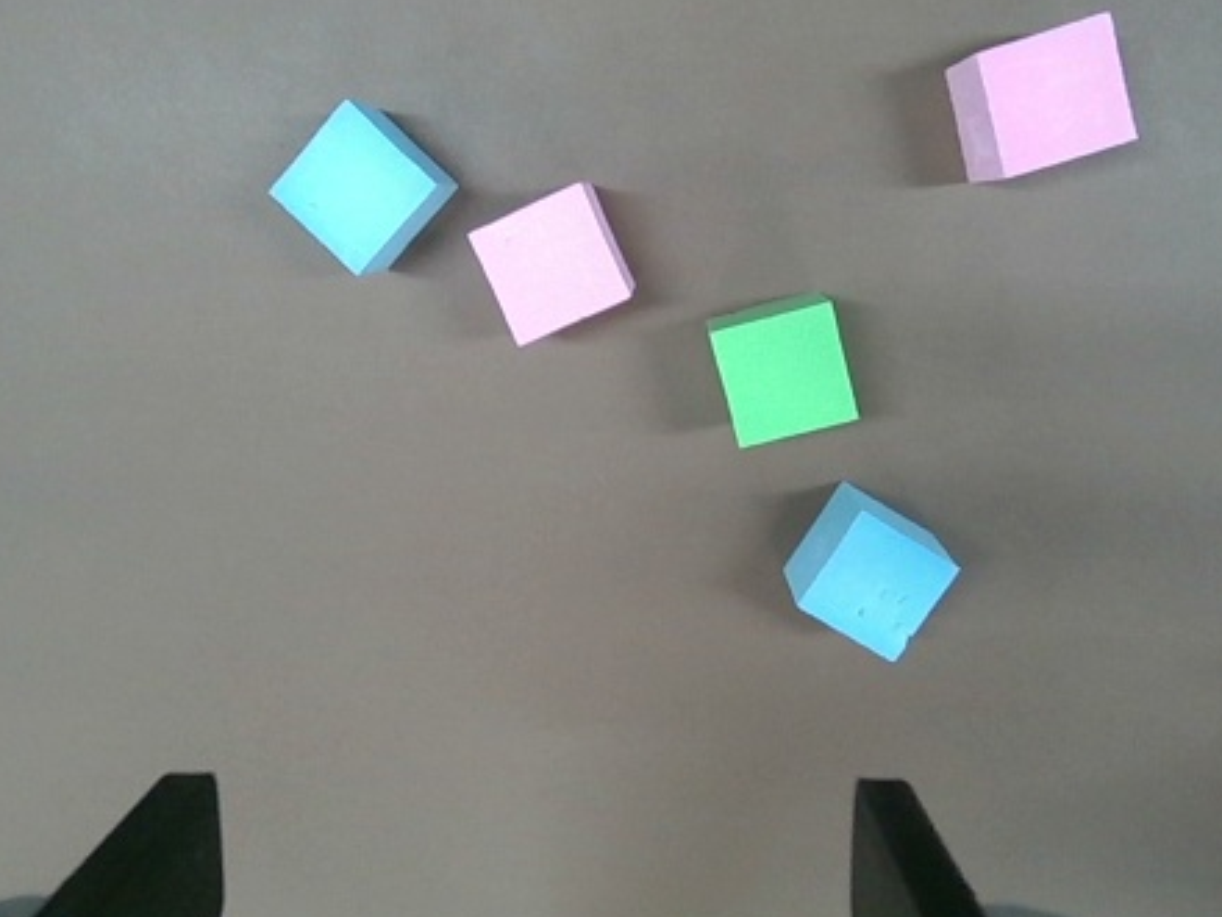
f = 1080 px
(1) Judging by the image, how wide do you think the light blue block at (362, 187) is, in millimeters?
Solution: around 65 mm
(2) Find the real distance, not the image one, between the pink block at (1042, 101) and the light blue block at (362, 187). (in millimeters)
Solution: around 322 mm
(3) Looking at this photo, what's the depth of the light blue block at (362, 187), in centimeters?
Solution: around 52.0 cm
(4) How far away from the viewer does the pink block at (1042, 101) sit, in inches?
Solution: around 19.5 in
